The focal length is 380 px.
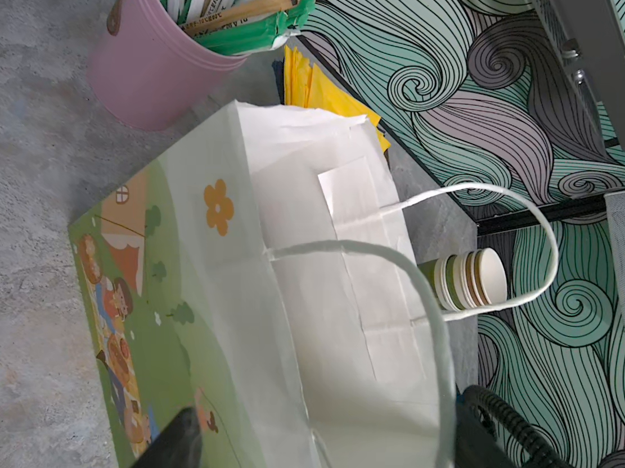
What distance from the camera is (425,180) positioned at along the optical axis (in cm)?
83.9

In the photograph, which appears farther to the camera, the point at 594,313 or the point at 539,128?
the point at 594,313

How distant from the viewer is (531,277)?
35.85 inches

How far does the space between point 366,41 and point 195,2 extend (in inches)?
16.01

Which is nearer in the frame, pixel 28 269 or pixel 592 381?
pixel 28 269

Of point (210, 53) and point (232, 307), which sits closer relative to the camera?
point (232, 307)

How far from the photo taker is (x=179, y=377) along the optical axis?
247 millimetres

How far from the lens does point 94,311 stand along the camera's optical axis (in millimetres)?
340

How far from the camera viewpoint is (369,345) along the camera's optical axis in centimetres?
29.0

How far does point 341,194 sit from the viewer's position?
276 mm

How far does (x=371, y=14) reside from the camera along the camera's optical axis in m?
0.609

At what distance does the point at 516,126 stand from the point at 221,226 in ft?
2.468

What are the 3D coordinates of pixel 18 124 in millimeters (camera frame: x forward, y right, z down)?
(337, -260, -92)

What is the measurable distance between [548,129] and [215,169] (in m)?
0.777

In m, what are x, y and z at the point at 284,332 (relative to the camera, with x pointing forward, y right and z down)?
(0.168, -0.012, 0.039)

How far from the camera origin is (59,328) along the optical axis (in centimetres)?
33.6

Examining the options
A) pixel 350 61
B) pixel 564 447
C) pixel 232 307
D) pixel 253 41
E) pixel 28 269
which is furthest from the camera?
pixel 564 447

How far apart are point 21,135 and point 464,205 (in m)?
0.938

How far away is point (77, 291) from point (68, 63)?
8.26 inches

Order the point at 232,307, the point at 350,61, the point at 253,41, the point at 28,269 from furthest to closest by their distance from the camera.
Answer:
the point at 350,61 > the point at 28,269 > the point at 253,41 > the point at 232,307

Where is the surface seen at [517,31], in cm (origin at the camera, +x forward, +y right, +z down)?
(58.2, 33.1, -30.7)

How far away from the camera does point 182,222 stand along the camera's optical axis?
0.685ft

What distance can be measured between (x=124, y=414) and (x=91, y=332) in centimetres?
7.4
